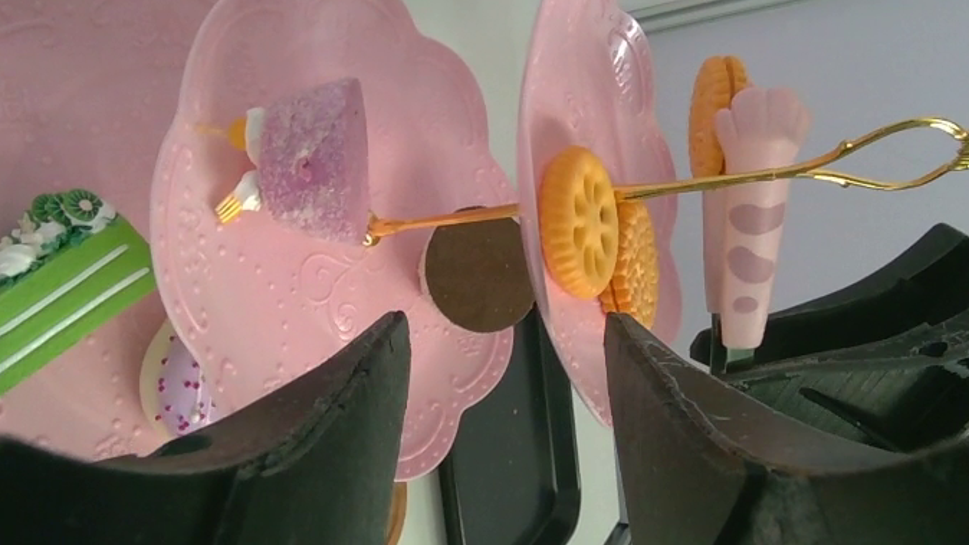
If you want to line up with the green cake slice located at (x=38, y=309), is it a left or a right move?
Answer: left
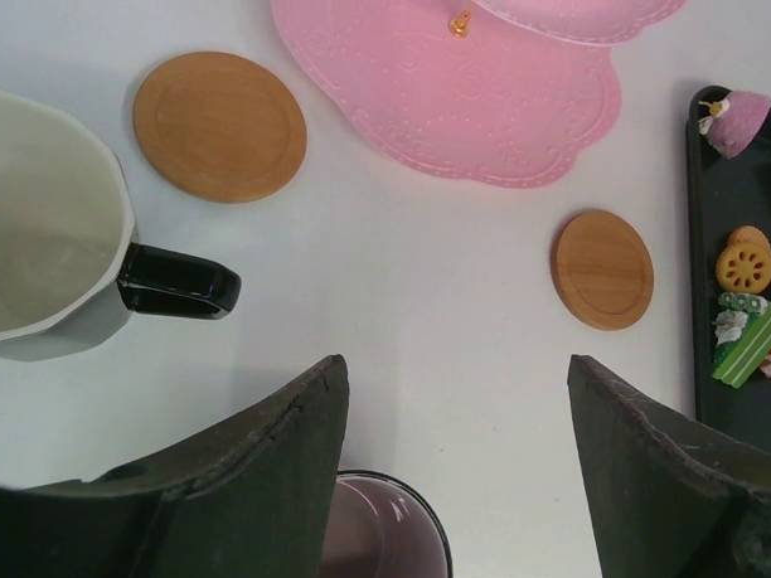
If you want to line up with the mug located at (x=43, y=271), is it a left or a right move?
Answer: left
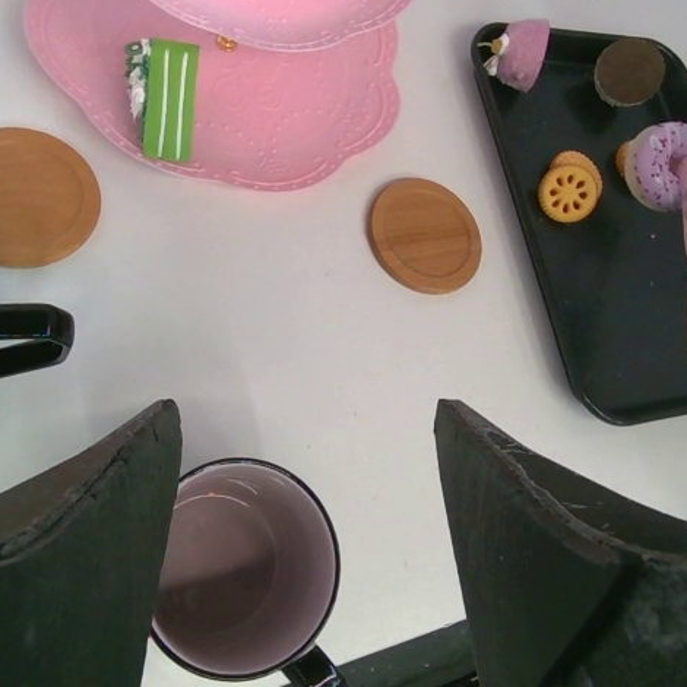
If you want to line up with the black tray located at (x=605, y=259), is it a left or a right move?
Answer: right
